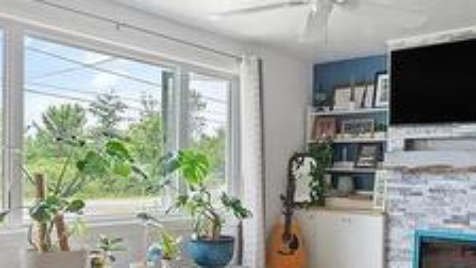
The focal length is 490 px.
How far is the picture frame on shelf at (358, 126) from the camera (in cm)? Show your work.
Edge pixels: (341, 126), (375, 126)
Actual size ≈ 35.7 cm
Size in the image = 375 - 341 = 34 px
Distance from the camera = focal length · actual size / size in the image = 490 · 35.7 / 34 = 514.5 cm
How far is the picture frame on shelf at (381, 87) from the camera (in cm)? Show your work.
Edge pixels: (382, 72), (381, 107)
Actual size ≈ 34.4 cm
Size in the image = √((382 - 381)² + (107 - 72)²) = 35 px
Distance from the camera = focal length · actual size / size in the image = 490 · 34.4 / 35 = 481.6 cm
